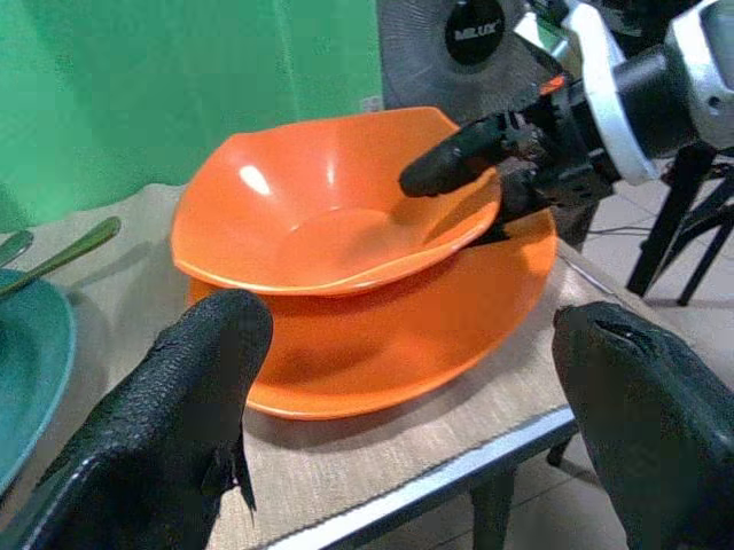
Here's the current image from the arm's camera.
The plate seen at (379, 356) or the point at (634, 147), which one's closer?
point at (634, 147)
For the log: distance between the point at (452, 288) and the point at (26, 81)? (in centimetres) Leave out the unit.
33.9
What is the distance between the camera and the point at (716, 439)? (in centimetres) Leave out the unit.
6.0
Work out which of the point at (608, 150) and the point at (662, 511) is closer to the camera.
point at (662, 511)
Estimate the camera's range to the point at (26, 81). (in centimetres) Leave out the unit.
34.0
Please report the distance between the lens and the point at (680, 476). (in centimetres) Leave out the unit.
6.4
